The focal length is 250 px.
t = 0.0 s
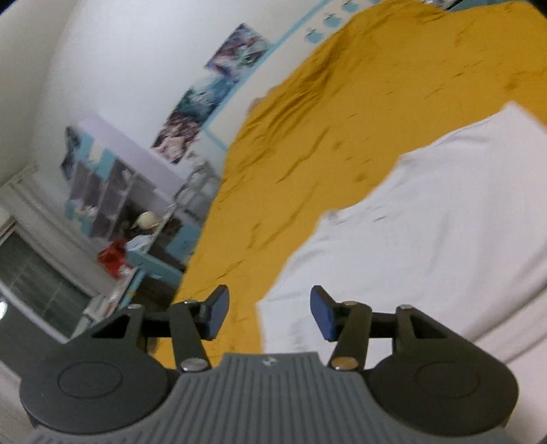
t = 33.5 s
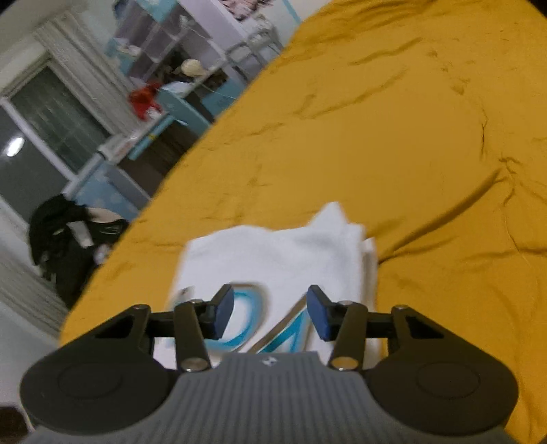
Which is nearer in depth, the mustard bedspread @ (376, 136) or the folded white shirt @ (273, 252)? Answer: Looks like the folded white shirt.
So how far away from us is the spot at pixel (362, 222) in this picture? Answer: Looks like 23.0cm.
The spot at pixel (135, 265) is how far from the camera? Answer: I'd say 46.3cm.
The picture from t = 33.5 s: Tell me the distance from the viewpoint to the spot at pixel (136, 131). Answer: The depth is 194.5cm.
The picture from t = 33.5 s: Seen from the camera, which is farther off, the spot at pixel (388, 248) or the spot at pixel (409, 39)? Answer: The spot at pixel (409, 39) is the more distant one.
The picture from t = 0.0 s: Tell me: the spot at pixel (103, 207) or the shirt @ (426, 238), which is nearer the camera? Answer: The shirt @ (426, 238) is closer to the camera.
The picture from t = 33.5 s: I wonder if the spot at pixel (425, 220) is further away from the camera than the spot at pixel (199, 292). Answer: no
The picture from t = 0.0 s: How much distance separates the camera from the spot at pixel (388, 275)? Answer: It's roughly 25.5cm from the lens.
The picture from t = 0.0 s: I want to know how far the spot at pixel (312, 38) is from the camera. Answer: Roughly 127.7cm from the viewpoint.
